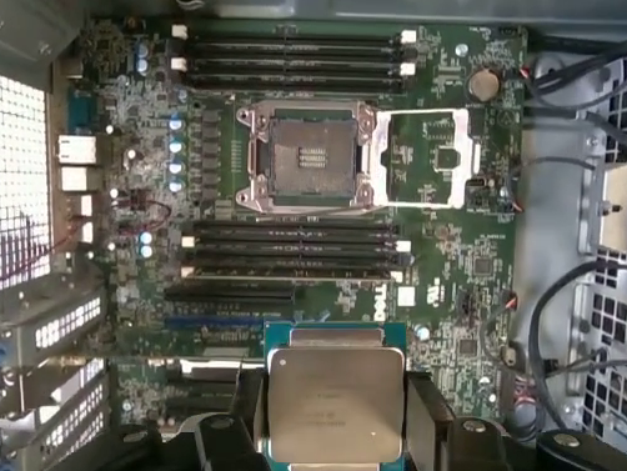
From the lens, pixel 301,128 is about 13.2 in away.
Between pixel 591,121 and pixel 276,361, the one closer to the camera is pixel 276,361.
The actual distance between pixel 292,23 and pixel 301,128 is close to 2.8 in.
The range from the camera to pixel 90,342 is 11.9 in.
